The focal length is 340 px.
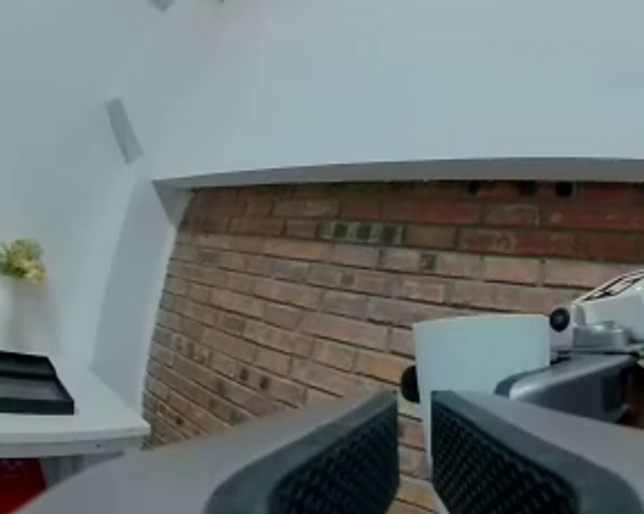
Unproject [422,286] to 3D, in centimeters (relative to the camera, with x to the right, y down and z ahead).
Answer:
(20.1, 6.1, 66.0)

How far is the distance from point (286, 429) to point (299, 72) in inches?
37.18

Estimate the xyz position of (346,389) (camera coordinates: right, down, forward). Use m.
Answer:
(0.045, 0.286, 0.715)

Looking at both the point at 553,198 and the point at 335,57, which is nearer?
the point at 553,198

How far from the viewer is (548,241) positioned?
1.723 ft

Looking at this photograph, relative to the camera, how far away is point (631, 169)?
38.8 centimetres

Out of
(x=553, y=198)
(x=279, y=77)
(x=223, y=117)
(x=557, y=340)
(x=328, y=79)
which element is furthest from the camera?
(x=223, y=117)

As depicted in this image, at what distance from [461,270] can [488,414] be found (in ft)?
1.908

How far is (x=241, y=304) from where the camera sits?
96.4 cm

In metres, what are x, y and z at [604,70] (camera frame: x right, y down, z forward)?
(0.485, -0.339, 0.410)

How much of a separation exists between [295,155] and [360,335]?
43.1 centimetres

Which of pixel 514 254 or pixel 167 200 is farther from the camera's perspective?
pixel 167 200

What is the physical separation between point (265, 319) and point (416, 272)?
423mm

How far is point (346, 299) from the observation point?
0.763 meters

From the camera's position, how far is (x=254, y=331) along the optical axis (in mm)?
911

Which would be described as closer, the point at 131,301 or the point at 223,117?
the point at 223,117

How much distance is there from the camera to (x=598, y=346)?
0.512ft

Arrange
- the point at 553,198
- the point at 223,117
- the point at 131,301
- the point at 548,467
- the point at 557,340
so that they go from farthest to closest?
the point at 131,301 > the point at 223,117 > the point at 553,198 > the point at 557,340 > the point at 548,467

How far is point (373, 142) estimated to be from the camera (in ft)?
2.163

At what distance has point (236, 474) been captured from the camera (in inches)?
2.72

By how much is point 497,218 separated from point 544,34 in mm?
398

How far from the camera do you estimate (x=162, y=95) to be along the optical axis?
1.143 meters

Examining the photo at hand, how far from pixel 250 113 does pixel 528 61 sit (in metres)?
0.731
